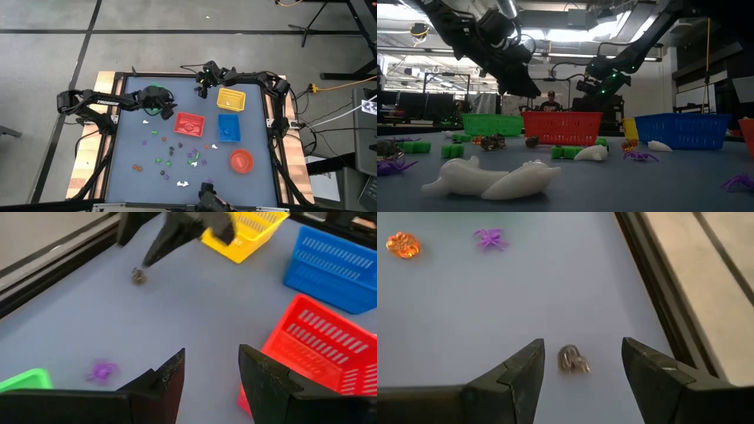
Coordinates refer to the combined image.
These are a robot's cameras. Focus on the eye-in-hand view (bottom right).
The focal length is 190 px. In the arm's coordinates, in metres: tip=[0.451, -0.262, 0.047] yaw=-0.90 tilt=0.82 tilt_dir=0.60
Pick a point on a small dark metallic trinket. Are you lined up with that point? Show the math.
Small dark metallic trinket: pixel (573, 359)
Where the gripper would land, going straight down: (573, 366)
Gap right in the image ≈ 0.000 m
Gap up in the image ≈ 0.006 m
Image right, in the arm's axes = (cos(yaw), sin(yaw)) = (cos(-0.90), sin(-0.90)) = (0.622, -0.783)
Image up, in the arm's axes = (-sin(yaw), cos(yaw)) = (0.783, 0.622)
Move = gap right × image right + gap up × image up = 0.000 × (0.622, -0.783) + 0.006 × (0.783, 0.622) = (0.005, 0.004) m
Target = tip + move = (0.451, -0.262) + (0.005, 0.004) = (0.456, -0.258) m
Length of the move = √(0.005² + 0.004²) = 0.006 m
Lined up (within 0.02 m)? 0.006 < 0.02, so yes
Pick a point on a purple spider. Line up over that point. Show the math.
Purple spider: pixel (490, 238)
Where the gripper would land, going straight down: (573, 366)
Gap right in the image ≈ -0.085 m
Gap up in the image ≈ 0.126 m
Image right, in the arm's axes = (cos(yaw), sin(yaw)) = (cos(-0.90), sin(-0.90)) = (0.622, -0.783)
Image up, in the arm's axes = (-sin(yaw), cos(yaw)) = (0.783, 0.622)
Move = gap right × image right + gap up × image up = -0.085 × (0.622, -0.783) + 0.126 × (0.783, 0.622) = (0.046, 0.145) m
Target = tip + move = (0.451, -0.262) + (0.046, 0.145) = (0.497, -0.117) m
Length of the move = √(0.046² + 0.145²) = 0.152 m
Lined up already (within 0.02 m)? 0.152 ≥ 0.02, so no
